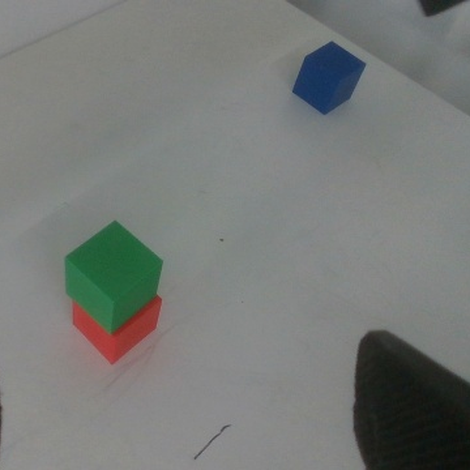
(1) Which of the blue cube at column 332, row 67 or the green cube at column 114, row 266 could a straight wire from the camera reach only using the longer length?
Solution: the blue cube
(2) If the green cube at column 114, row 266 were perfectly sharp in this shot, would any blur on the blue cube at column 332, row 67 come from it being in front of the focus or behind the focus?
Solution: behind the focus
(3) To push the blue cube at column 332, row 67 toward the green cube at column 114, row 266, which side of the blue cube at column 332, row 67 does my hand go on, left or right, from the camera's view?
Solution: right
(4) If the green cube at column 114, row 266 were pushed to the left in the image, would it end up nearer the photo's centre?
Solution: no
